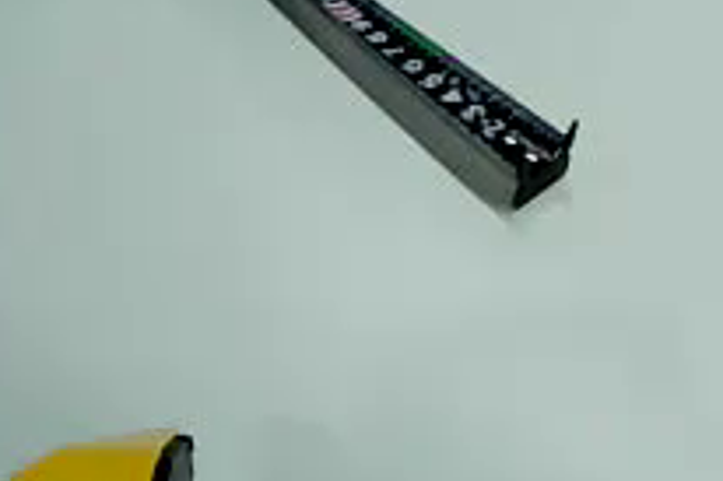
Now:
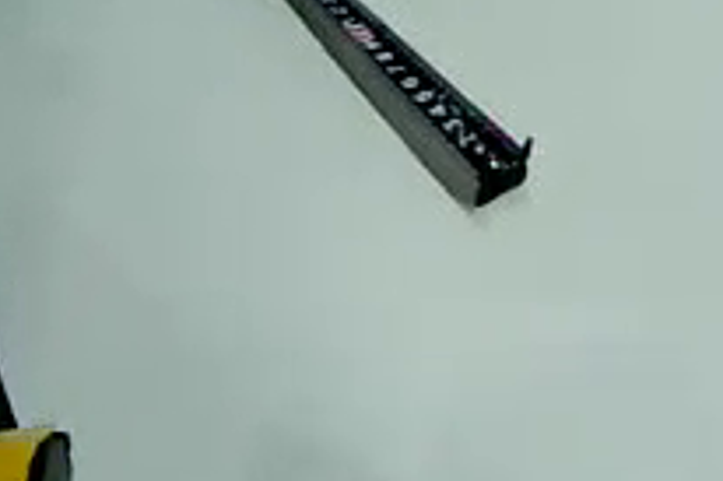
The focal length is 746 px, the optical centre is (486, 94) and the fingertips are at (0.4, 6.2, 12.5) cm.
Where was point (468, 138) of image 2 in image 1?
[495, 127]
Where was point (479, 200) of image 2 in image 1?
[516, 201]
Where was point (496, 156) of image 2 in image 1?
[534, 146]
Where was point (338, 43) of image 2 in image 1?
[317, 25]
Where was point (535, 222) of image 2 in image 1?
[580, 220]
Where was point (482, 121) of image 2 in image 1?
[509, 105]
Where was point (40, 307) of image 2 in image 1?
out of view
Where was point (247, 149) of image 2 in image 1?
[218, 156]
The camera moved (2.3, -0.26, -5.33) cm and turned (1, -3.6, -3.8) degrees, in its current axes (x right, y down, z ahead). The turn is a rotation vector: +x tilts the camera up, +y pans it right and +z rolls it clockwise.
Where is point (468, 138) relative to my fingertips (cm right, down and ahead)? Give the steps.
Same point in image 1: (495, 127)
Lens distortion: small
With the camera's turn undone = (495, 127) rotated by (-1, 3.6, 3.8) degrees = (539, 142)
Parallax in x = 539 - 468 = 71 px
Pixels from centre = 539 - 486 = 53 px
Depth = (focal length * move right - pixels from centre * move ahead) / parallax = (746 * 2.3 - 53 * (-5.33)) / 71 = (1715.8 - (-282.49)) / 71 = 1998.29 / 71 = 28.1 cm
Right of the camera = (x - centre x) * depth / focal length = (468 - 486) * 28.1 / 746 = -0.7 cm
Down from the camera = (y - centre y) * depth / focal length = (138 - 94) * 28.1 / 746 = 1.7 cm
From the fingertips = (right, down, depth) - fingertips = (-0.7, 1.7, 28.1) - (0.4, 6.2, 12.5) = (-1.1, -4.5, 15.6) cm
Between the fingers? no
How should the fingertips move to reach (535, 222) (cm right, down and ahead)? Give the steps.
Same point in image 1: (580, 220)
Lens distortion: small
With the camera's turn undone = (580, 220) rotated by (-1, 3.6, 3.8) degrees = (619, 242)
Parallax in x = 619 - 535 = 84 px
Pixels from centre = 619 - 486 = 133 px
Depth = (focal length * move right - pixels from centre * move ahead) / parallax = (746 * 2.3 - 133 * (-5.33)) / 84 = (1715.8 - (-708.89)) / 84 = 2424.69 / 84 = 28.9 cm
Right of the camera = (x - centre x) * depth / focal length = (535 - 486) * 28.9 / 746 = 1.9 cm
Down from the camera = (y - centre y) * depth / focal length = (222 - 94) * 28.9 / 746 = 5.0 cm
From the fingertips = (right, down, depth) - fingertips = (1.9, 5.0, 28.9) - (0.4, 6.2, 12.5) = (1.5, -1.2, 16.4) cm
Between the fingers? no
